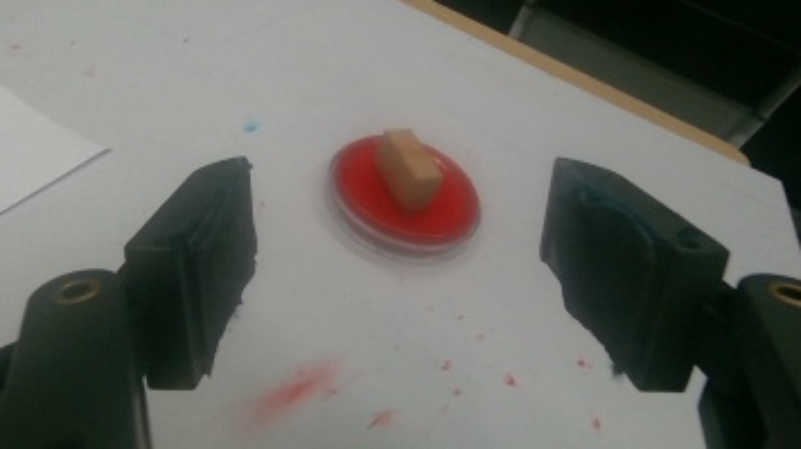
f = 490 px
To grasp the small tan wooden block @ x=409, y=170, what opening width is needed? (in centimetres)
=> 2.6
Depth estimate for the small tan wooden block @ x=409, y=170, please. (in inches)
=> 8.9
